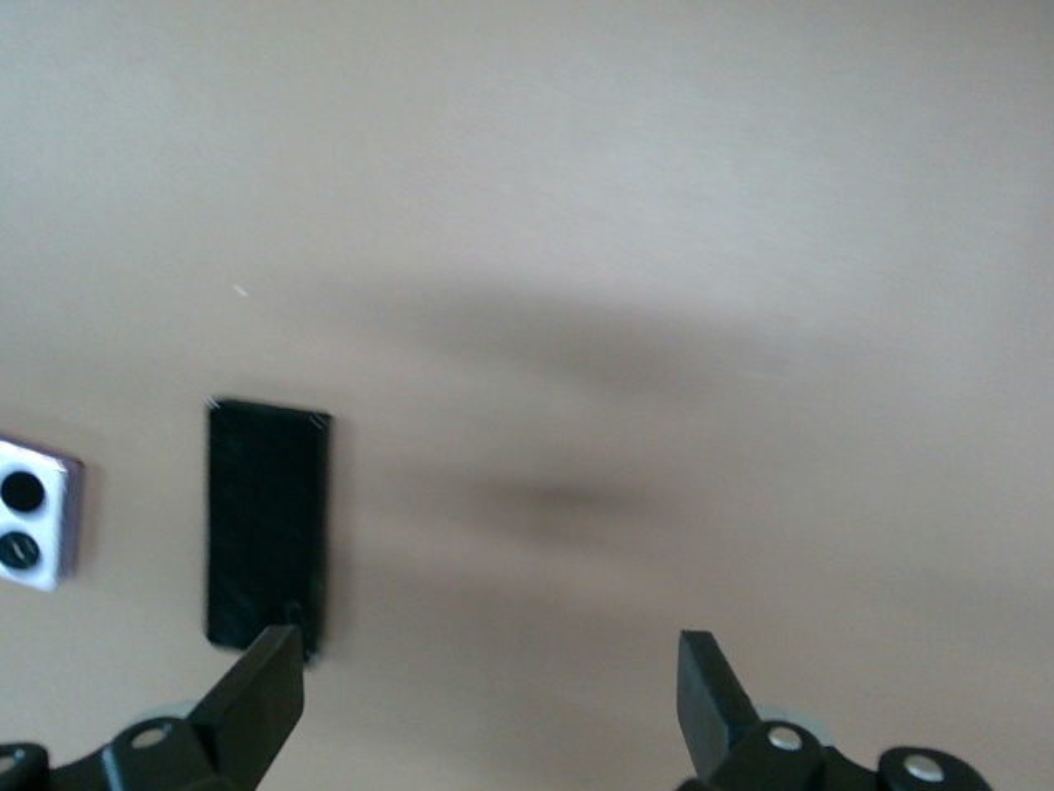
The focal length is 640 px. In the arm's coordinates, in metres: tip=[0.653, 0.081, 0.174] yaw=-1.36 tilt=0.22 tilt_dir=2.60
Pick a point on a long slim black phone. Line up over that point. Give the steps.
Long slim black phone: pixel (267, 519)
Spot straight below the gripper: (565, 435)
Gap right in the picture ≈ -0.172 m
Gap up in the picture ≈ -0.053 m
Picture right, in the arm's axes = (cos(yaw), sin(yaw)) = (cos(-1.36), sin(-1.36)) = (0.209, -0.978)
Picture up, in the arm's axes = (-sin(yaw), cos(yaw)) = (0.978, 0.209)
Move = gap right * picture right + gap up * picture up = -0.172 * (0.209, -0.978) + (-0.053) * (0.978, 0.209) = (-0.088, 0.157) m
New position = tip + move = (0.653, 0.081) + (-0.088, 0.157) = (0.565, 0.238) m
Length of the move = sqrt((-0.088)^2 + 0.157^2) = 0.180 m
Lined up before the move (within 0.02 m)? 0.180 >= 0.02, so no
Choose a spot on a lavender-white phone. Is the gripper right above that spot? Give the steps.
Lavender-white phone: pixel (33, 516)
Spot straight below the gripper: (565, 435)
Gap right in the picture ≈ -0.323 m
Gap up in the picture ≈ -0.057 m
Picture right, in the arm's axes = (cos(yaw), sin(yaw)) = (cos(-1.36), sin(-1.36)) = (0.209, -0.978)
Picture up, in the arm's axes = (-sin(yaw), cos(yaw)) = (0.978, 0.209)
Move = gap right * picture right + gap up * picture up = -0.323 * (0.209, -0.978) + (-0.057) * (0.978, 0.209) = (-0.123, 0.304) m
New position = tip + move = (0.653, 0.081) + (-0.123, 0.304) = (0.530, 0.385) m
Length of the move = sqrt((-0.123)^2 + 0.304^2) = 0.328 m
Lined up (within 0.02 m)? 0.328 >= 0.02, so no
